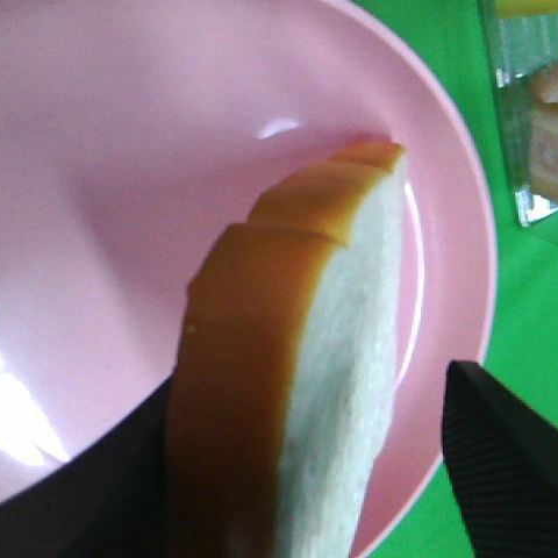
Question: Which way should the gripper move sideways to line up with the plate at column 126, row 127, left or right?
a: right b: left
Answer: b: left

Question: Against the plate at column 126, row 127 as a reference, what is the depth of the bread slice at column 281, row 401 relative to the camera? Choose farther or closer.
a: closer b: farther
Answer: a: closer

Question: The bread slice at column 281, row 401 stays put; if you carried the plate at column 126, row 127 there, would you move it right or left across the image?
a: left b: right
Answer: b: right

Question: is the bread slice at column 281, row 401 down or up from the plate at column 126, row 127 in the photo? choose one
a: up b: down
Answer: b: down

